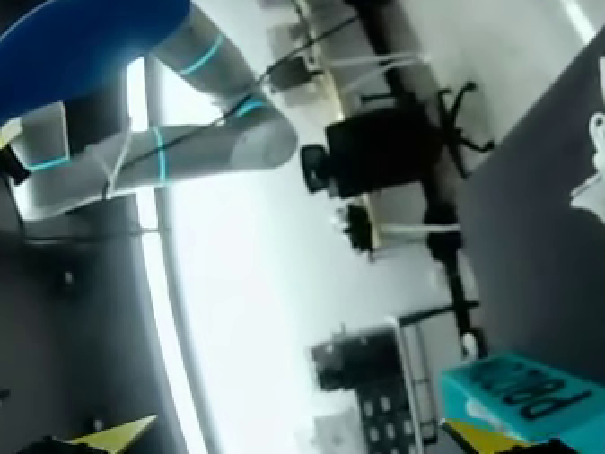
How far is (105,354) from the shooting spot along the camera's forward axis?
285.2 cm

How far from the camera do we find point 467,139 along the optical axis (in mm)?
2293

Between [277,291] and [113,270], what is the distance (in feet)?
4.797

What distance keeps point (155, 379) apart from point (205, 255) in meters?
1.172

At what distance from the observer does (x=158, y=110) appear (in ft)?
11.814

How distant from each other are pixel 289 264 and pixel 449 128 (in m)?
1.701

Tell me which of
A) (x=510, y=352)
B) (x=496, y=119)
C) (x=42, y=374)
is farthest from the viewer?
(x=42, y=374)

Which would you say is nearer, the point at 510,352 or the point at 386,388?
the point at 510,352

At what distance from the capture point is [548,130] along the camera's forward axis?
1.365 ft

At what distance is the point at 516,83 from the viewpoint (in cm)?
155.2

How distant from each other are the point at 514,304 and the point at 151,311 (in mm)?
2683

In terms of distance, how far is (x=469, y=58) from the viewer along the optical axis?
6.365ft

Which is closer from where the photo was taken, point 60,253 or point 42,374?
point 42,374

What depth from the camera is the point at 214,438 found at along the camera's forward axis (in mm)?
3026

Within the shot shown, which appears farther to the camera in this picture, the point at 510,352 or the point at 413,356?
the point at 413,356

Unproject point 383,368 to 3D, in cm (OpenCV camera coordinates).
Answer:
(59.7, 102.6, 259.3)

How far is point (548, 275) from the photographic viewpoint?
48.7 centimetres

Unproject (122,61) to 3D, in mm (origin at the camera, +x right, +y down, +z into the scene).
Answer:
(-129, -126, 238)

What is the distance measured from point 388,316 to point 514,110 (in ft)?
6.352

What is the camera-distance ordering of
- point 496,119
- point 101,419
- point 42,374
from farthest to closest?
1. point 101,419
2. point 42,374
3. point 496,119

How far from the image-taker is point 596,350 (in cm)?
36.6

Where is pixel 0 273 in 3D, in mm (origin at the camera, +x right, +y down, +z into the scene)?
(-2110, 232, 2028)

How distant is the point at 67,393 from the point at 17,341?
2.046 feet
